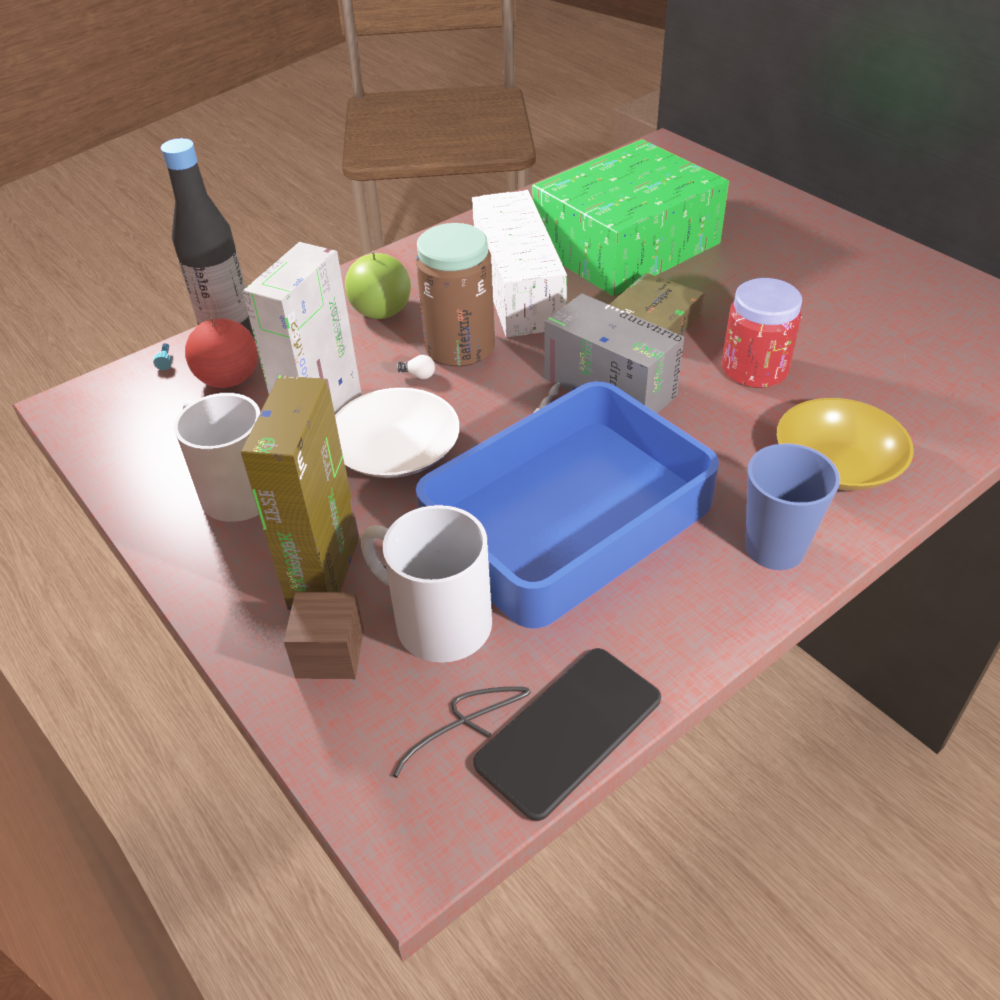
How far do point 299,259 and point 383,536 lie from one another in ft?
0.939

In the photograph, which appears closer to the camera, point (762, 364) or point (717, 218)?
point (762, 364)

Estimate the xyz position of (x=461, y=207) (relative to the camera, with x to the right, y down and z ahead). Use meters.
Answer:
(-0.117, -0.889, 2.964)

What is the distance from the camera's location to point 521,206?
3.780 ft

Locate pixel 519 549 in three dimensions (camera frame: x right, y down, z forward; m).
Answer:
(0.017, 0.044, 0.862)

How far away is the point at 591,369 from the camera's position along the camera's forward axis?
0.978 metres

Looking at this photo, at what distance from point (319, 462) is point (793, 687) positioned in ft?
4.027

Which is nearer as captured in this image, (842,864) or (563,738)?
(563,738)

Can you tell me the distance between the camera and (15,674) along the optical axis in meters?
1.797

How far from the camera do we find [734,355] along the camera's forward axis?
0.996 metres

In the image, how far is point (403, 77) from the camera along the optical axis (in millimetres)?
3673

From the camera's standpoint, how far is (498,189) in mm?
3036

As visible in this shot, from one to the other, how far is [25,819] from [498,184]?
2.718 metres

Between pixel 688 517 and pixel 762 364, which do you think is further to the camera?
pixel 762 364

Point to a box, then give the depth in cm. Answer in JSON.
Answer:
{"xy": [304, 322], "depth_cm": 87.7}

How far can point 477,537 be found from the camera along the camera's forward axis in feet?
2.508

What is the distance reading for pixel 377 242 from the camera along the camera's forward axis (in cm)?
273.1

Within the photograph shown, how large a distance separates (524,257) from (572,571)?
1.432 feet
